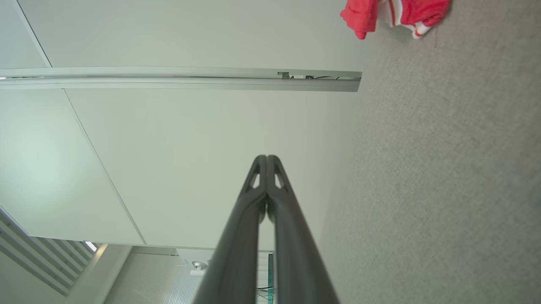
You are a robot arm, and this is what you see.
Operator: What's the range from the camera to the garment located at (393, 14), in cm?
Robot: 20.4 centimetres
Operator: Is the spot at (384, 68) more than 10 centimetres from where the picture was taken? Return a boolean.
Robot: true
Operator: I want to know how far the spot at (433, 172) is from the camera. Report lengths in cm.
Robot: 17.9 centimetres
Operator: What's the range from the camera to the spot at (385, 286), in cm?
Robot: 24.6 centimetres
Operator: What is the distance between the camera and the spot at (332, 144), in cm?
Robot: 79.9 centimetres
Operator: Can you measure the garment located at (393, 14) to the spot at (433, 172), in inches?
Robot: 6.3 inches
